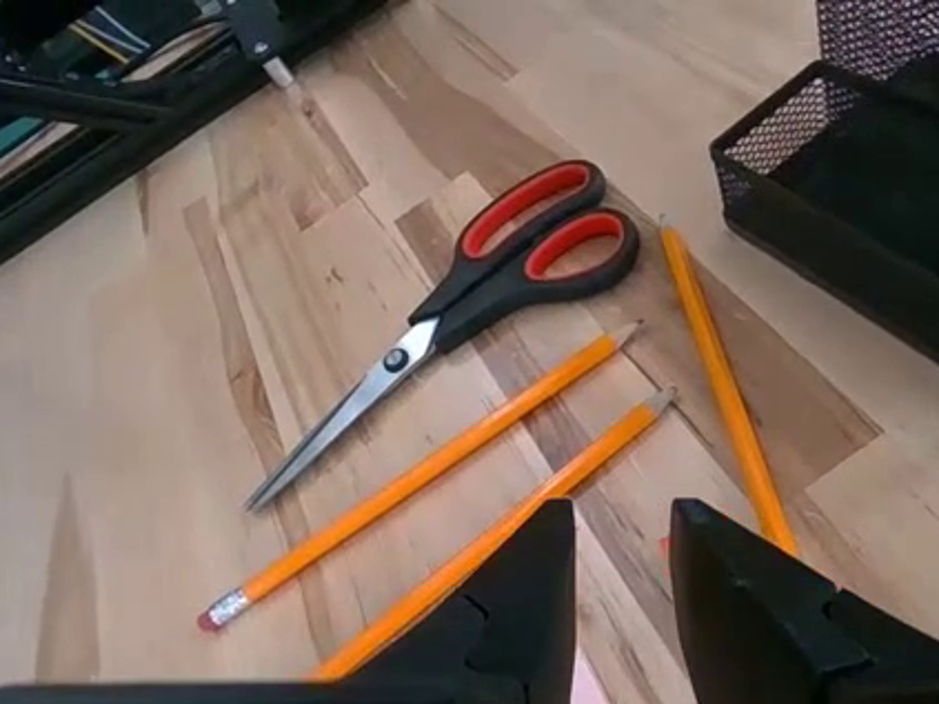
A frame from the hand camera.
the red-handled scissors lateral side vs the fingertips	Left
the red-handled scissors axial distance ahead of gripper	19.2 cm
